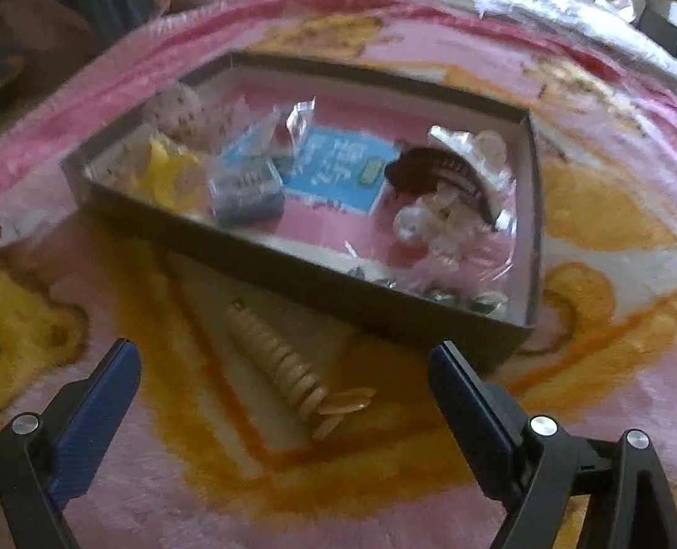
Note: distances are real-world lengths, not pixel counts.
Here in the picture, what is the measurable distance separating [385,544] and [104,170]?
0.292m

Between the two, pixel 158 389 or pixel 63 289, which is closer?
pixel 158 389

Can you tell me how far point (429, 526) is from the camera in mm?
127

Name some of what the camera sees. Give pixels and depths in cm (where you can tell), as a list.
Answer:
- beige spiral hair tie (288, 372)
- dark shallow cardboard tray (307, 279): 17.3 cm

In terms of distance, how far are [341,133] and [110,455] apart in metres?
0.268

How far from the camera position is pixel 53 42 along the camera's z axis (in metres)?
0.399

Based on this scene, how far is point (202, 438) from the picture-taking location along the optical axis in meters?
0.145

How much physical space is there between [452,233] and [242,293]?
114 millimetres

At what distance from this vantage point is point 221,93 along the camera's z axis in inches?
13.28

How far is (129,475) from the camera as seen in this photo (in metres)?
0.128

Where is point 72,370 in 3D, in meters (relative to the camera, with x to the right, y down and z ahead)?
(-0.130, 0.051, 0.153)

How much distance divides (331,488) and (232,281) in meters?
0.118

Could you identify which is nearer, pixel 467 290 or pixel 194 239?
pixel 467 290

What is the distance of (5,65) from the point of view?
1.072 ft

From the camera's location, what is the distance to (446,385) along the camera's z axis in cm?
10.5

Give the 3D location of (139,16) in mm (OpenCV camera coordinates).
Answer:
(-292, -394, 427)

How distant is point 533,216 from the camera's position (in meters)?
0.204

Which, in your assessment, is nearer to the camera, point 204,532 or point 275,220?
point 204,532
